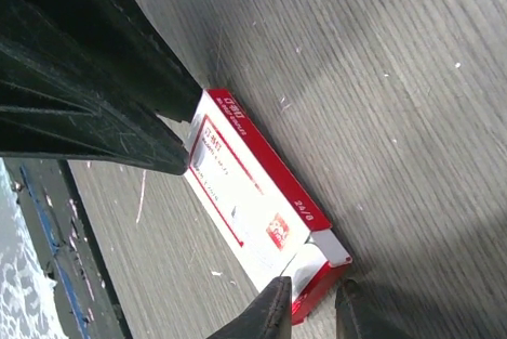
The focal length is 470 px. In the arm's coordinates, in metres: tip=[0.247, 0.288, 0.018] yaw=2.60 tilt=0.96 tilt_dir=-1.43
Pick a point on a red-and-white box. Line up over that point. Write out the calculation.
Red-and-white box: pixel (274, 225)
Spot straight below the gripper: (311, 287)
Gap right in the image: about -0.014 m
Gap up in the image: about 0.019 m
Image right, in the arm's axes = (cos(yaw), sin(yaw)) = (cos(2.60), sin(2.60)) = (-0.857, 0.516)
Image up, in the arm's axes = (-sin(yaw), cos(yaw)) = (-0.516, -0.857)
Move = gap right * image right + gap up * image up = -0.014 * (-0.857, 0.516) + 0.019 * (-0.516, -0.857) = (0.002, -0.024) m
Goal = tip + move = (0.247, 0.288) + (0.002, -0.024) = (0.249, 0.264) m
Length of the move = sqrt(0.002^2 + (-0.024)^2) = 0.024 m
Lined up before the move (within 0.02 m)? 0.024 >= 0.02, so no
